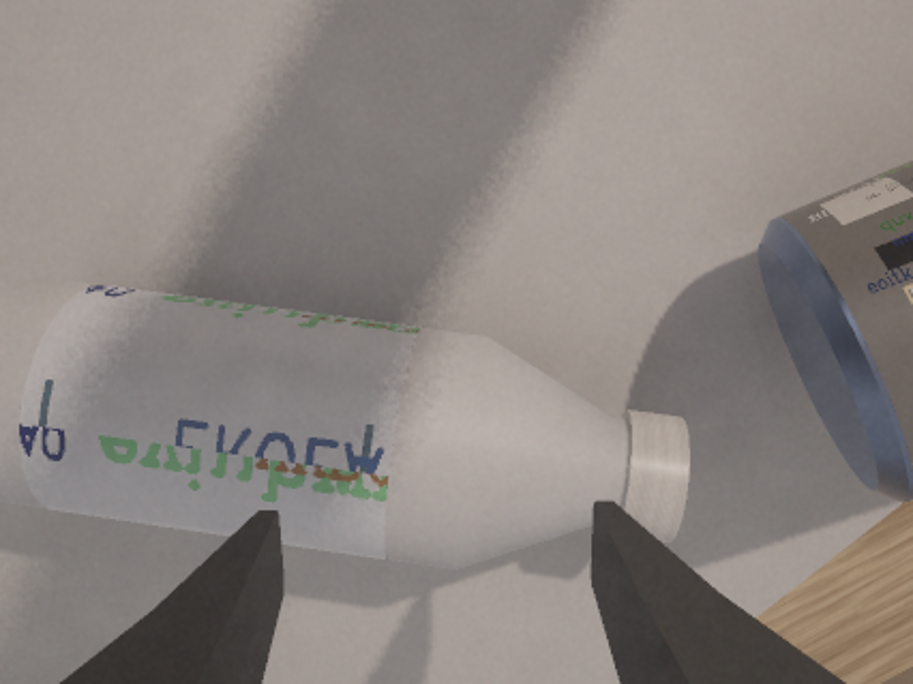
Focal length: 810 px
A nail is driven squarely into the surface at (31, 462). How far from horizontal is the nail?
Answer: 82 degrees.
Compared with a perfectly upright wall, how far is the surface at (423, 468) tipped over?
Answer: 73 degrees.
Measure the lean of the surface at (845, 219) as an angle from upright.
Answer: 17 degrees.
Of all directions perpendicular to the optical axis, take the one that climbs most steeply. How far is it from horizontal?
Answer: 20 degrees.
